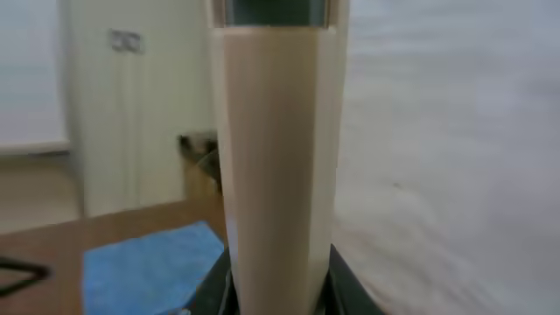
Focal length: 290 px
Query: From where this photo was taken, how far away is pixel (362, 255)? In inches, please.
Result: 24.3 inches
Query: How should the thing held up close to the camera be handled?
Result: Grip it gently but firmly around its sides and keep it upright, in case it is breakable or holds liquid.
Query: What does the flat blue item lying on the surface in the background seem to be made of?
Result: Fabric, most likely
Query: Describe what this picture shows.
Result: A tall, smooth beige object with a dark top end is held by black gripper fingers close to the camera, with a blurry room behind it that has a pale wall, a light cabinet or door, and a blue mat or cloth on a brown surface.
